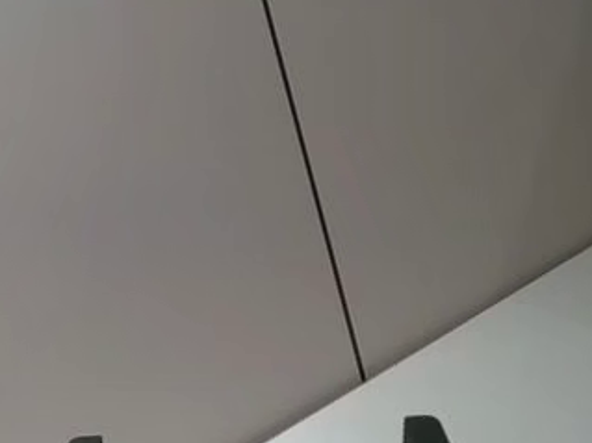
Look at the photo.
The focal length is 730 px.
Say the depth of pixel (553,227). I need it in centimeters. Somewhere near 72 cm.
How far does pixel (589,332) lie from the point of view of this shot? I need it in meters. I'd say 0.61 m.
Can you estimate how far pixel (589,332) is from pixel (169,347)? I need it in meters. My estimate is 0.34 m.
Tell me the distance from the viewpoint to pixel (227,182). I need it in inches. Estimated at 21 in.
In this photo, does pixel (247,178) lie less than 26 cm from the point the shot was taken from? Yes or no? No.
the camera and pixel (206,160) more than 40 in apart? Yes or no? No.
